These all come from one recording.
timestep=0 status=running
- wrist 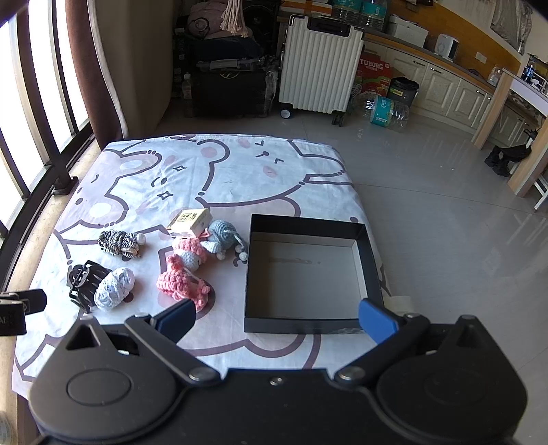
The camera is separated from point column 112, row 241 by 38.4 centimetres.
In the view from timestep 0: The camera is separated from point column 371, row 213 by 79.4 centimetres.
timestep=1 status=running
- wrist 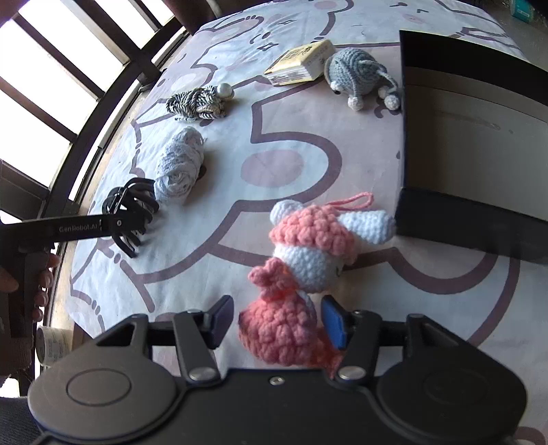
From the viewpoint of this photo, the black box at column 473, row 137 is 16.6 centimetres away.
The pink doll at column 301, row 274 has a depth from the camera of 12.2 centimetres.
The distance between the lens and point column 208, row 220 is 23.3 centimetres.
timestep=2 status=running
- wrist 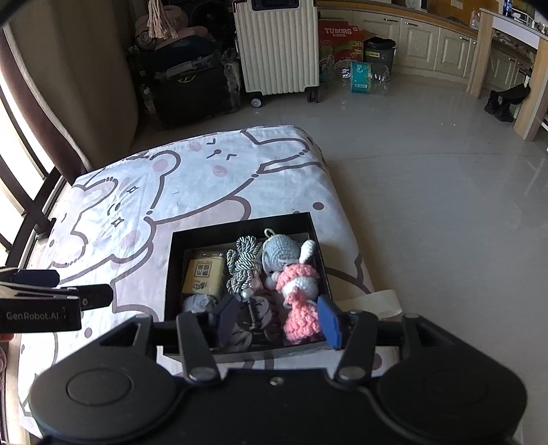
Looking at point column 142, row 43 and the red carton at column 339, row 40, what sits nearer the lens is point column 142, row 43.
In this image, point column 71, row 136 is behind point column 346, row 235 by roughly 9.9 centimetres.
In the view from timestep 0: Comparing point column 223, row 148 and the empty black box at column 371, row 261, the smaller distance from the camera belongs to the empty black box at column 371, row 261.
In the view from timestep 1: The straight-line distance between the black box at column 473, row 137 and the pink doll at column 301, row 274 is 20.0 centimetres.
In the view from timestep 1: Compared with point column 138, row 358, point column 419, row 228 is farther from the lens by 9.2 centimetres.
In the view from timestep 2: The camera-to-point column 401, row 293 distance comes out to 49.8 centimetres.
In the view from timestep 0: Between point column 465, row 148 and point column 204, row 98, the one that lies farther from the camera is point column 465, row 148.
